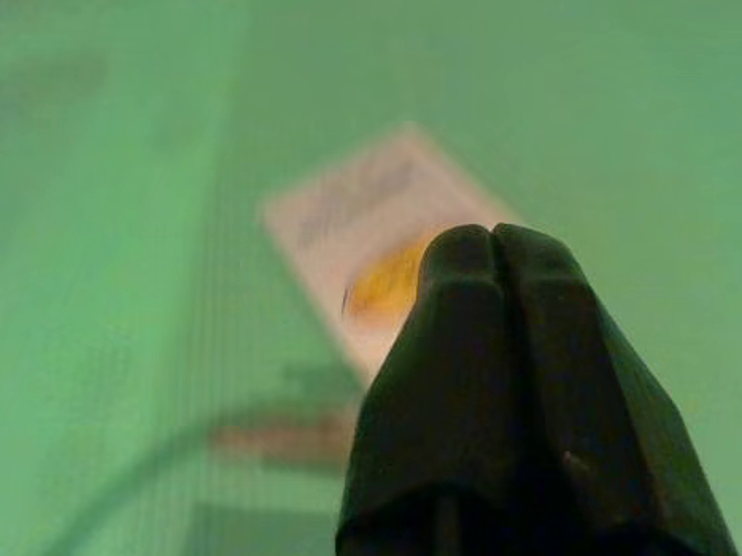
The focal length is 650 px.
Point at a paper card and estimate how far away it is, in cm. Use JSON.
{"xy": [353, 229], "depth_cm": 20.9}
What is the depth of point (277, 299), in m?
0.199
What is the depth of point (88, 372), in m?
0.192
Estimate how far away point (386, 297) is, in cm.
18.9
